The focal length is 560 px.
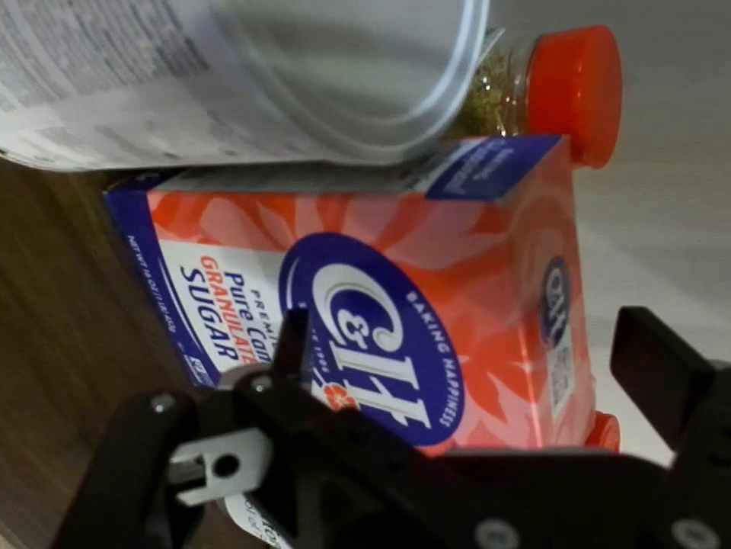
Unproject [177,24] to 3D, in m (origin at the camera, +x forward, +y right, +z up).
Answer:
(0.090, -0.030, 0.040)

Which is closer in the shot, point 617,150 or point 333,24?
point 333,24

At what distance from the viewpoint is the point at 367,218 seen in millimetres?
137

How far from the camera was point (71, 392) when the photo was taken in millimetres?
216

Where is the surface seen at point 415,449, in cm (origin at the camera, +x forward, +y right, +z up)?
(8.9, 0.8, -2.8)

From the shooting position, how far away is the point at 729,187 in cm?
39.1

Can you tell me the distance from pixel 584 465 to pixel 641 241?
40.4 cm

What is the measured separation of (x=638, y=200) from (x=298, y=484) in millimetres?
414

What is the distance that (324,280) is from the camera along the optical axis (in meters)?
0.159

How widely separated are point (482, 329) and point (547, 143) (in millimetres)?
47

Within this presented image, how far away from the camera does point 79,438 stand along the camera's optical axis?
21.9 centimetres

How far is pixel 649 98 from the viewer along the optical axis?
0.391 m

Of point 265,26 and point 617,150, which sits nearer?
point 265,26

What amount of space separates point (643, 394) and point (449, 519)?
0.314 ft

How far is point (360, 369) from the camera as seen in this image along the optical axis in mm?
171

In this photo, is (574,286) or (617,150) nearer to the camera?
(574,286)

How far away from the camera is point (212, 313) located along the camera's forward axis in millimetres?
209
